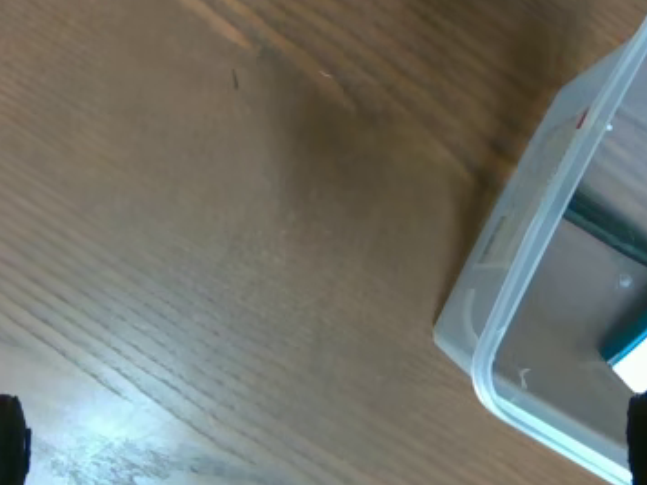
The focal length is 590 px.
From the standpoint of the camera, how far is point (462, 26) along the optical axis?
0.316m

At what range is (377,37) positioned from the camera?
311mm

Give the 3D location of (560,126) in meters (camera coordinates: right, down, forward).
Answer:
(0.119, -0.058, 0.288)

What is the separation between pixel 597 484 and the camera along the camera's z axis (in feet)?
1.050

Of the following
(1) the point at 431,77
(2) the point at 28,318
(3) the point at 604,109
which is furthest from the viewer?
(1) the point at 431,77

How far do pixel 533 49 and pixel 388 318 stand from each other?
0.557 feet

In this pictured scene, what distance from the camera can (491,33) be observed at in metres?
0.318

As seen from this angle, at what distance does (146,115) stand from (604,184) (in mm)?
250

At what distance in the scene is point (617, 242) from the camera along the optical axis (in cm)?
32.0

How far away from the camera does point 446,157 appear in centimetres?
31.4

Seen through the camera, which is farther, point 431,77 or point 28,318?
point 431,77

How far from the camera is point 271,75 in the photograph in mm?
305

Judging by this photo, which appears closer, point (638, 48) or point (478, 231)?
point (638, 48)

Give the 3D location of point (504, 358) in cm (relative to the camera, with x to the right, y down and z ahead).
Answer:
(9.7, 6.2, 31.5)

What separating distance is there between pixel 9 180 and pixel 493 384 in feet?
0.794

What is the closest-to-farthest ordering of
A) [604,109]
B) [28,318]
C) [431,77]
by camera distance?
1. [604,109]
2. [28,318]
3. [431,77]

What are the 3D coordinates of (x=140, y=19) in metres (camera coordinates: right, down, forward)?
(-0.093, -0.114, 0.299)

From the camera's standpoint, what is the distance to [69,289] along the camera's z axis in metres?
0.294

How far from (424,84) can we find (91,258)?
0.633 feet

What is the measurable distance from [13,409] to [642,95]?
34.5cm

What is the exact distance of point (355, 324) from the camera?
0.308 meters

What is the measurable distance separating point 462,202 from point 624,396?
141 mm

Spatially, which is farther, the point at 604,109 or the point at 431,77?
the point at 431,77
